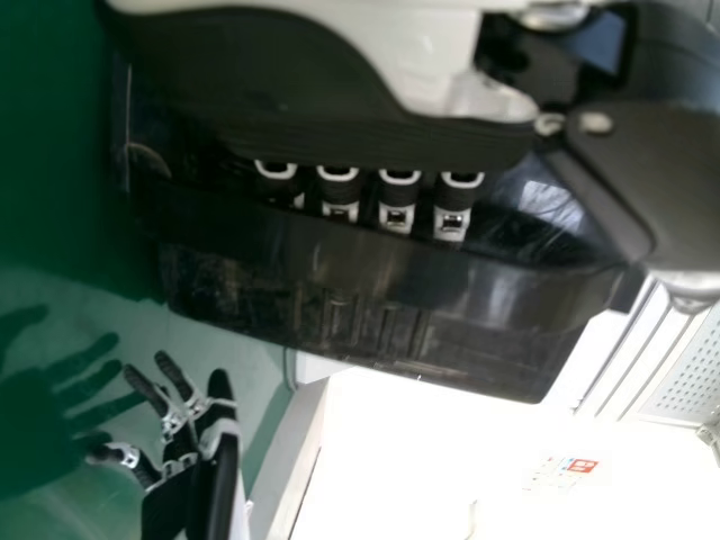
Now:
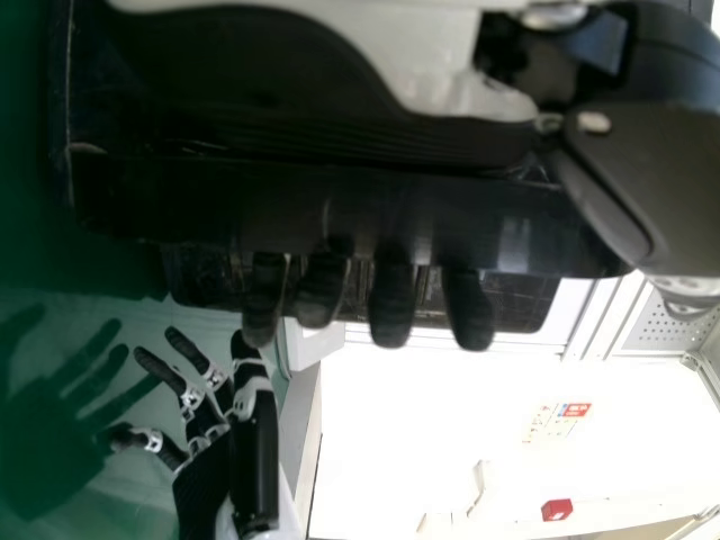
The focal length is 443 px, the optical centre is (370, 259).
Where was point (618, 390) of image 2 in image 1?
[627, 453]
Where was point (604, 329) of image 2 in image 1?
[623, 390]
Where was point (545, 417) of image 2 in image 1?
[549, 469]
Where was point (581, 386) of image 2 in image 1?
[590, 443]
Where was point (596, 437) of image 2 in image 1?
[598, 495]
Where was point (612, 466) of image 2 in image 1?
[609, 526]
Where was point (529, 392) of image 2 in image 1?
[537, 441]
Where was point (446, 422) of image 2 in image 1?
[448, 457]
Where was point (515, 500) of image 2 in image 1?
out of view
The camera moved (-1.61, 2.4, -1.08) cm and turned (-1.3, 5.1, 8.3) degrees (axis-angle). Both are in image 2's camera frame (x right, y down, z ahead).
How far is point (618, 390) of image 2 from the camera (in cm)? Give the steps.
In image 1: (627, 453)
Lens distortion: too large to triangulate
Depth ≈ 77.8 cm
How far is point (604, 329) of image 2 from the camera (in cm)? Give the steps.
In image 1: (623, 390)
Lens distortion: too large to triangulate
Depth ≈ 67.0 cm
